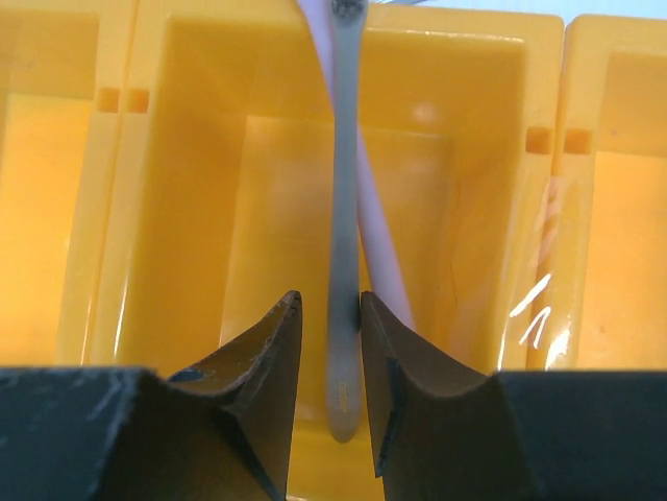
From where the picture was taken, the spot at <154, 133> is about 115 millimetres away.
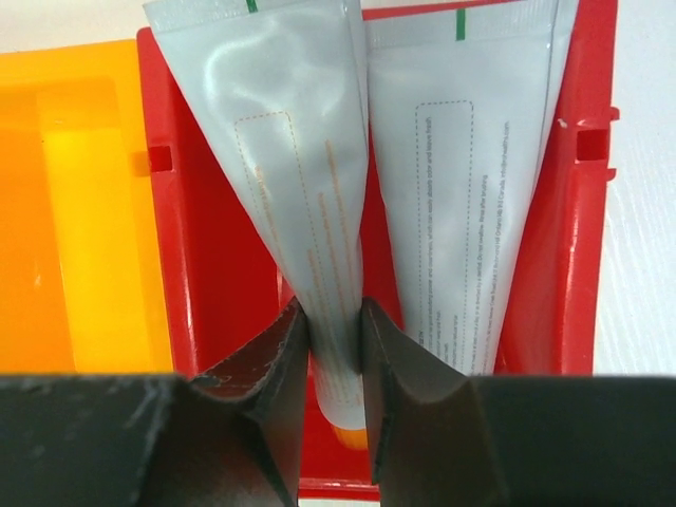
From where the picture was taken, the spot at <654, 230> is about 173 millimetres away.
